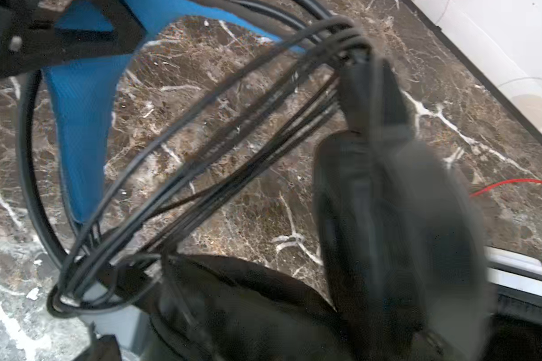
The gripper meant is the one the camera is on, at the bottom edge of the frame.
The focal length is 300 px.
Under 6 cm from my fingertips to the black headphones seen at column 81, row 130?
no
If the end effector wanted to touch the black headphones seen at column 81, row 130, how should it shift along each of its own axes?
left: 9.0 cm; up: 4.0 cm; forward: 8.2 cm
